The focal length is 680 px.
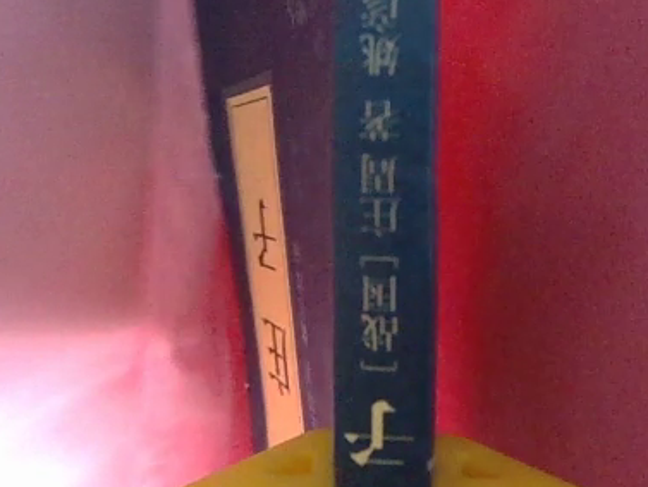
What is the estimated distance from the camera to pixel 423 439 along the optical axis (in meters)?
0.059

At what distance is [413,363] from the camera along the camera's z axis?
5.9cm

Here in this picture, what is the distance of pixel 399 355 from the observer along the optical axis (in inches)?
2.33

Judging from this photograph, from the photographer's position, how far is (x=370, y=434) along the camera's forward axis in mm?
59

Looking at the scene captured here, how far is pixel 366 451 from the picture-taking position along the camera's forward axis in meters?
0.059

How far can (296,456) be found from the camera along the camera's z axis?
8.4cm

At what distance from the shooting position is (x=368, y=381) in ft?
0.195

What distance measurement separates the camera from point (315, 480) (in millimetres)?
78
